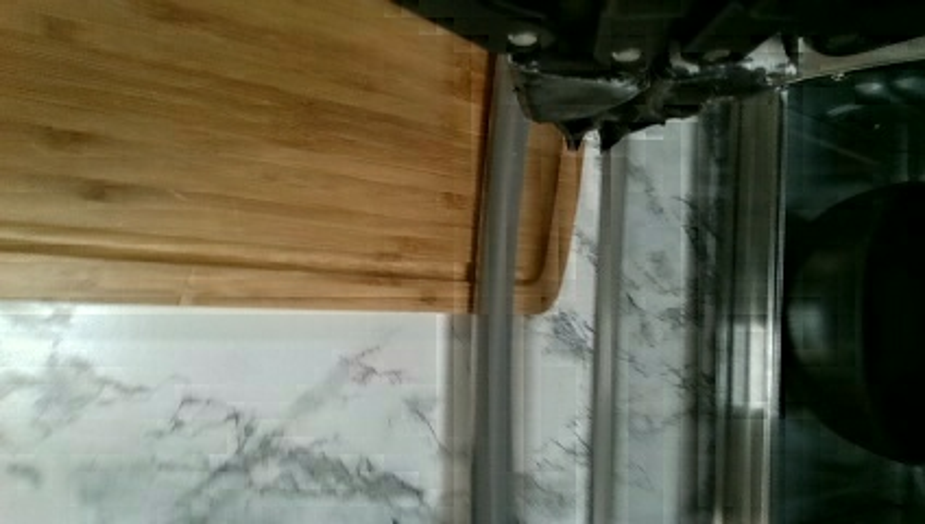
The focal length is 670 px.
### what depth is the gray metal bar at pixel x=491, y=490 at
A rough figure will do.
~0.29 m

